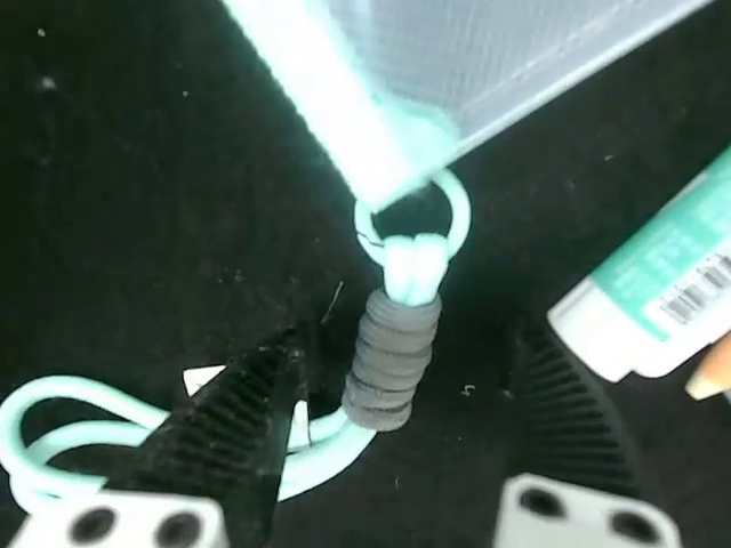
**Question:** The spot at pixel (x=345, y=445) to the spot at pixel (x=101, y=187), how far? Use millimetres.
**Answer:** It's about 88 mm.

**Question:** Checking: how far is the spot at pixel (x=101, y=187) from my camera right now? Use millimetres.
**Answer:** Around 121 mm.

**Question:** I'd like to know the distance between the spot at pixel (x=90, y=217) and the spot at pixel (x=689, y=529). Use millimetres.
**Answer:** Just about 189 mm.

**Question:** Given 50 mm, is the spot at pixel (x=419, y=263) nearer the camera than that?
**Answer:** nope

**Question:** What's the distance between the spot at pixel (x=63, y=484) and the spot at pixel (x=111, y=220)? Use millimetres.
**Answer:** Close to 78 mm.

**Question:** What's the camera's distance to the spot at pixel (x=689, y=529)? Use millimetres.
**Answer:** The depth is 156 mm.

